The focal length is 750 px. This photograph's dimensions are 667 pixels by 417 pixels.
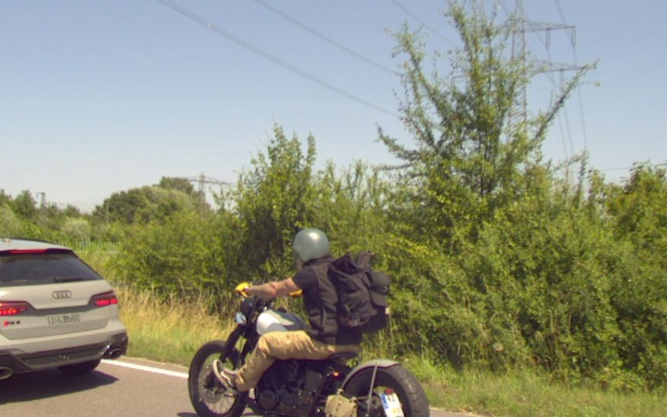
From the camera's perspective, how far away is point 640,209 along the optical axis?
8.64 metres

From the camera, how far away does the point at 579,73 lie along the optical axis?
9025 millimetres

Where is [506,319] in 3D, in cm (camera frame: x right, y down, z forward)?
(185, 116, 828)

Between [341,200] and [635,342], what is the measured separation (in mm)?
10545

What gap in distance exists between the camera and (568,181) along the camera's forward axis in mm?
10159

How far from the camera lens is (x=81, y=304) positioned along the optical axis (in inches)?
270

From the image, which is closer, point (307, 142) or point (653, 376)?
point (653, 376)

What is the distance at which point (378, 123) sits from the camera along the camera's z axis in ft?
35.6

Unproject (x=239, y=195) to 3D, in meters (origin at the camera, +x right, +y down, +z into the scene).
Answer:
(-2.44, -0.34, 19.29)

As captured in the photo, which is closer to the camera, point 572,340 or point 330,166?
point 572,340

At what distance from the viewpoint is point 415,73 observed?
35.7 ft

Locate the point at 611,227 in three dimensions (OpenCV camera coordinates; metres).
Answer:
(3.10, 0.22, 8.78)

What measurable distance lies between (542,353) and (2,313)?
5.44m

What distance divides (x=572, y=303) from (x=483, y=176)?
8.04ft

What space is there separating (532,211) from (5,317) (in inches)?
237

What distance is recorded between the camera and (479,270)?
9.08 metres

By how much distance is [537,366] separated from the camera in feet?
26.6

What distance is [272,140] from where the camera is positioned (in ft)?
65.4

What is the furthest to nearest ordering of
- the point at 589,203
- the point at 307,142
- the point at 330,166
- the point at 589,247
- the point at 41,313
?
1. the point at 307,142
2. the point at 330,166
3. the point at 589,203
4. the point at 589,247
5. the point at 41,313

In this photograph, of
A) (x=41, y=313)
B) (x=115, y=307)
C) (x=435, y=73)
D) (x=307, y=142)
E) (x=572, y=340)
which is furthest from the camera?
(x=307, y=142)

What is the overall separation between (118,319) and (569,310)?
4.62 metres

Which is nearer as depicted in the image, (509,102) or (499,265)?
(499,265)

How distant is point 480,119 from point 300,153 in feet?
34.5
